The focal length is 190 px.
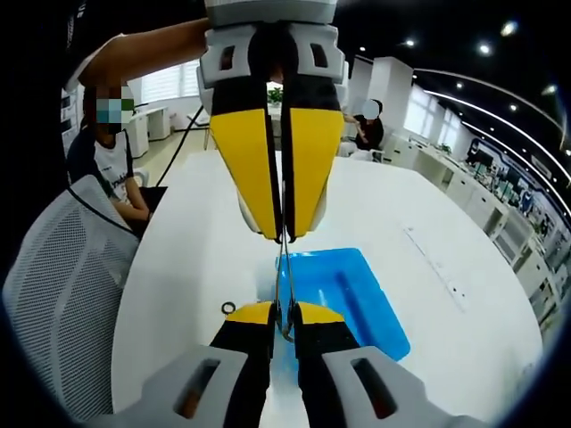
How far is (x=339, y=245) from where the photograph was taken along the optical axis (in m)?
0.334

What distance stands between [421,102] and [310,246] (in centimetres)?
556.9

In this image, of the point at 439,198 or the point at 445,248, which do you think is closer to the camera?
the point at 445,248

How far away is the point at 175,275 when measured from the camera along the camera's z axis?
230mm

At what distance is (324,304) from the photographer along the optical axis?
233mm

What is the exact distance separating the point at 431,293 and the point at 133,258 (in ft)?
1.767

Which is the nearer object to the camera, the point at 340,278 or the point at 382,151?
the point at 340,278

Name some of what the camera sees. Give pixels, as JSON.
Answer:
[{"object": "thin bare-metal tweezers", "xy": [285, 275]}]

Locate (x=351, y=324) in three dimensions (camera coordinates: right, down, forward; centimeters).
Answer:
(8.4, 14.0, 21.1)

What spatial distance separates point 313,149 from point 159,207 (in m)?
0.404

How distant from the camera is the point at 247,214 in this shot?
0.063 m

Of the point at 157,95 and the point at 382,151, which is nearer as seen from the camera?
the point at 382,151

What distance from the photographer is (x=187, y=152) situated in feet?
8.578

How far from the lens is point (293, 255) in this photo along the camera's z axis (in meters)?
0.230

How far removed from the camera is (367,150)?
2.066 meters

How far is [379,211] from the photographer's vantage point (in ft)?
1.493

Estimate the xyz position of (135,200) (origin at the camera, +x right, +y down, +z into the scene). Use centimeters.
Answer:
(-65.2, -7.7, 61.1)

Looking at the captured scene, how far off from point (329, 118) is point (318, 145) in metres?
0.013
